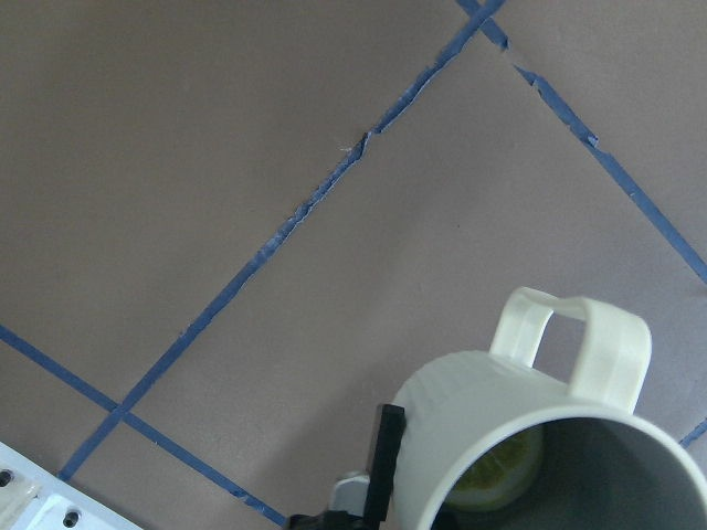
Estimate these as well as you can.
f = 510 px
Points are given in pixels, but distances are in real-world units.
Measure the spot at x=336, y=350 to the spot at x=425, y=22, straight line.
~24.5 cm
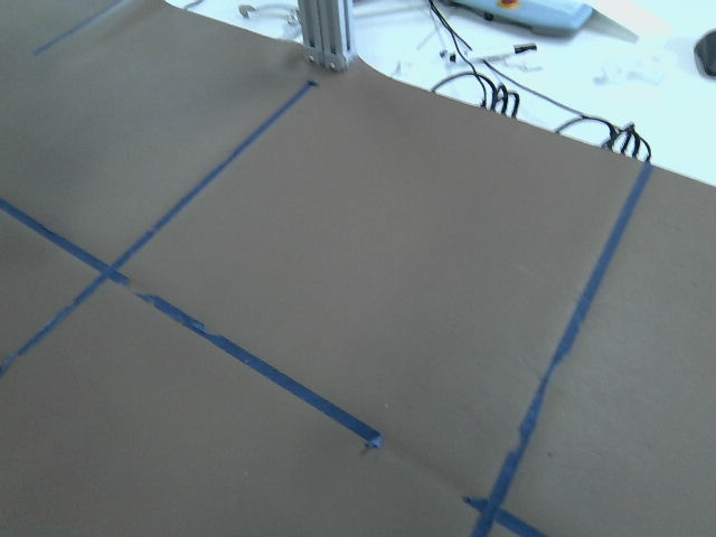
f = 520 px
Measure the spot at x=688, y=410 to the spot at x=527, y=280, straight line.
~16.4 cm
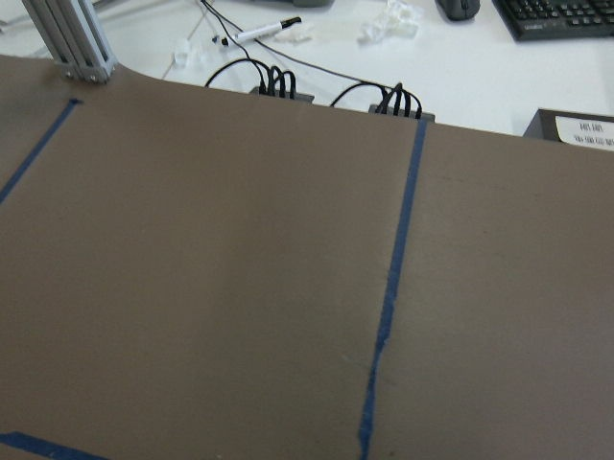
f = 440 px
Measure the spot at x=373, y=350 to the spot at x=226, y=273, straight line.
~14.3 cm
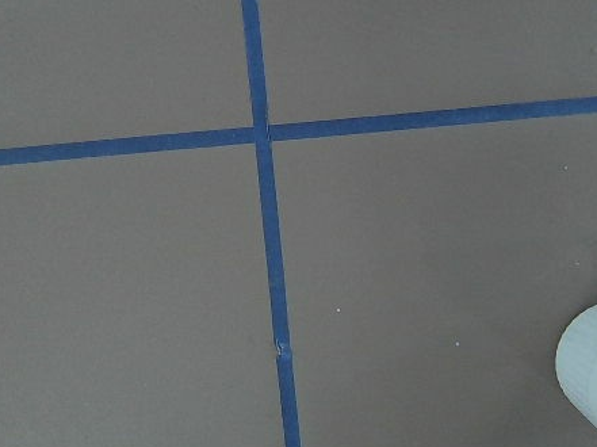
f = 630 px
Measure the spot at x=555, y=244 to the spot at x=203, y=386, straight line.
~23.7 cm
